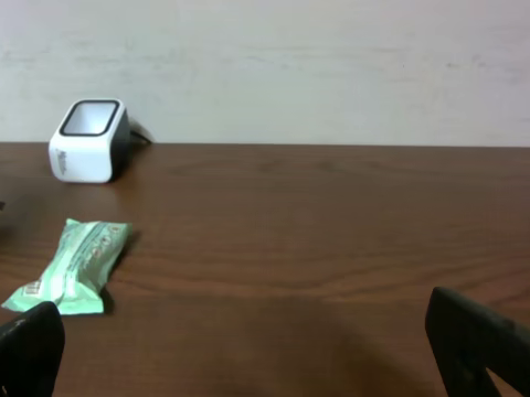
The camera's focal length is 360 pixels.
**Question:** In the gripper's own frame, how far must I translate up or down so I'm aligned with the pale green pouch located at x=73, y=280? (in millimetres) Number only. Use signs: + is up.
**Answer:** -108

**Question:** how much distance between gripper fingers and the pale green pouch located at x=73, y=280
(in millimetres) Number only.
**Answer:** 231

